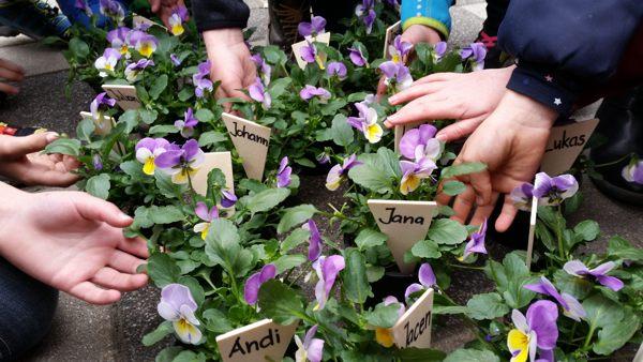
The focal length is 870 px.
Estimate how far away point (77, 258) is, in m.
0.884
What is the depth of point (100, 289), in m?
0.857
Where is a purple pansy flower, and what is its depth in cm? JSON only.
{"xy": [559, 298], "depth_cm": 72.3}
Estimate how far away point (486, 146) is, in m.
0.875
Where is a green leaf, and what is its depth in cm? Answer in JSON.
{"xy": [356, 276], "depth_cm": 77.5}
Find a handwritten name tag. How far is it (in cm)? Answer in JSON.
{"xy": [403, 225], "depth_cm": 84.6}
